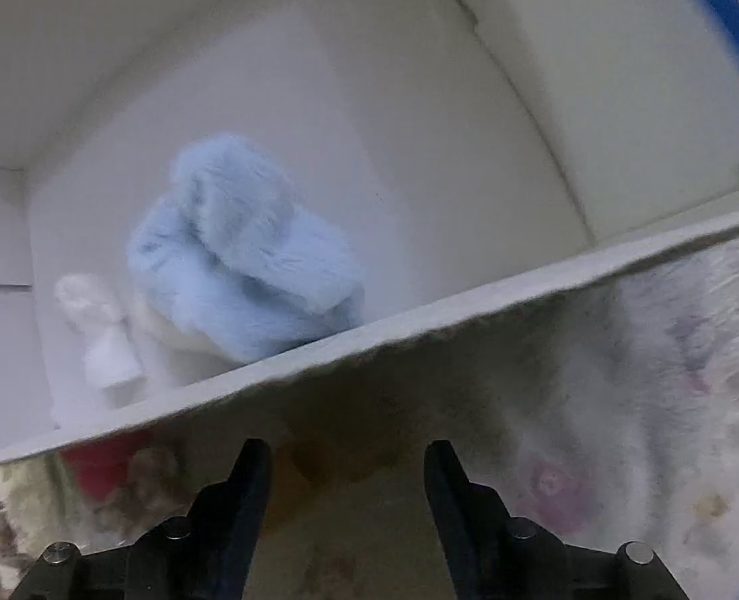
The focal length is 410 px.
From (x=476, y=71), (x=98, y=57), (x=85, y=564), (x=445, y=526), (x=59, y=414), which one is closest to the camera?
(x=85, y=564)

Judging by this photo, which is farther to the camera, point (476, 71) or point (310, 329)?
point (476, 71)

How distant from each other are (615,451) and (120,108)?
30.6 cm

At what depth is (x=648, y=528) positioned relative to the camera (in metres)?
0.10

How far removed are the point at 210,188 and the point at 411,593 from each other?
0.491 ft

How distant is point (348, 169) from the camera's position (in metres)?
0.16

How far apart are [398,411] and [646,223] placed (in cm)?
10.2

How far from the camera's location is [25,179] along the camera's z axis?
0.24 meters

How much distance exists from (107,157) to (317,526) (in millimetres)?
235

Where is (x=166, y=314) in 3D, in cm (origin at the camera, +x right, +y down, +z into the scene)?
(-7.1, 0.4, 13.3)

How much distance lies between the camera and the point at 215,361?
17.2 centimetres

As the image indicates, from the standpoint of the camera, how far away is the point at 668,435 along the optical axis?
105 millimetres

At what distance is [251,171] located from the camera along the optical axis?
11.1cm

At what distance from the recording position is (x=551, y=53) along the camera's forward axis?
0.340ft

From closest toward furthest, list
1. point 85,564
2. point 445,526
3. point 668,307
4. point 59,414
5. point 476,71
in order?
point 85,564 → point 445,526 → point 668,307 → point 476,71 → point 59,414

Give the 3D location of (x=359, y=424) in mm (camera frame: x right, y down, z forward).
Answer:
(-3, 45, 145)

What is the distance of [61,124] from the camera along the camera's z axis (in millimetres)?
221

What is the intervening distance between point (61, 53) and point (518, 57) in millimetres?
250

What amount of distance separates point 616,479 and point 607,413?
0.89 inches

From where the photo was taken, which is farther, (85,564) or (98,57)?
(98,57)

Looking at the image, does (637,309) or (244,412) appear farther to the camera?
(244,412)

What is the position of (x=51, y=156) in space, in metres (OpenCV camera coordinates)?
(-0.232, -0.116, 0.225)

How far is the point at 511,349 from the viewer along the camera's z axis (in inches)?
5.34
